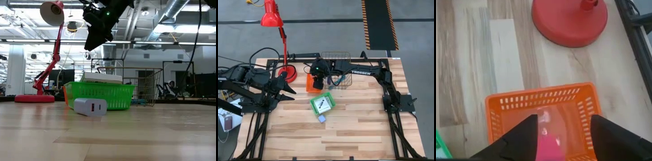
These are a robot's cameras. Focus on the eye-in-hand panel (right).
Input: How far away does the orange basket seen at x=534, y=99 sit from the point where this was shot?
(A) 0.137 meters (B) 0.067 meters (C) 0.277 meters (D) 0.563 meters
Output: (C) 0.277 meters
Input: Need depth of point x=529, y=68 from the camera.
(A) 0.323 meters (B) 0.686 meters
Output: (A) 0.323 meters
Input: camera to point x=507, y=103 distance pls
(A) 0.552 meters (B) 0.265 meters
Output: (B) 0.265 meters
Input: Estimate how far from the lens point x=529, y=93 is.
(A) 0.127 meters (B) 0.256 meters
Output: (B) 0.256 meters
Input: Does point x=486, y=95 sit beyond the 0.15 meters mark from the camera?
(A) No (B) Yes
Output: (B) Yes
